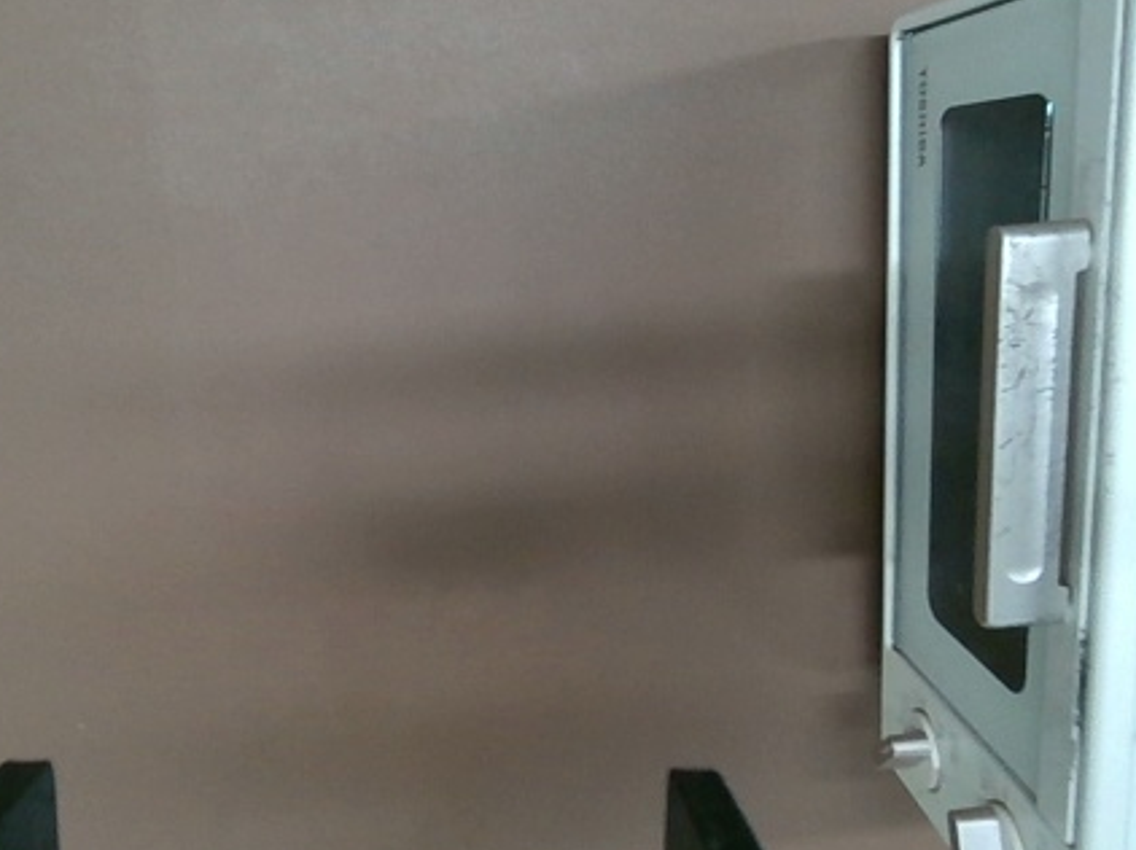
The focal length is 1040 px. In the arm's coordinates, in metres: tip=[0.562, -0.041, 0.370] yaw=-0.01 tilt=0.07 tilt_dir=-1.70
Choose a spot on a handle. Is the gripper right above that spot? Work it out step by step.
Handle: pixel (1035, 426)
Spot straight below the gripper: (435, 370)
Error right in the picture: about 0.199 m
Error up in the picture: about 0.008 m (measured in the arm's xy plane; from this camera angle, the point appears below the landing spot)
Picture right, in the arm's axes = (cos(yaw), sin(yaw)) = (cos(-0.01), sin(-0.01)) = (1.000, -0.010)
Picture up, in the arm's axes = (-sin(yaw), cos(yaw)) = (0.010, 1.000)
Move = error right * picture right + error up * picture up = 0.199 * (1.000, -0.010) + 0.008 * (0.010, 1.000) = (0.199, 0.006) m
Target = tip + move = (0.562, -0.041) + (0.199, 0.006) = (0.761, -0.035) m
Length of the move = sqrt(0.199^2 + 0.006^2) = 0.199 m
Lined up (within 0.02 m)? 0.199 >= 0.02, so no
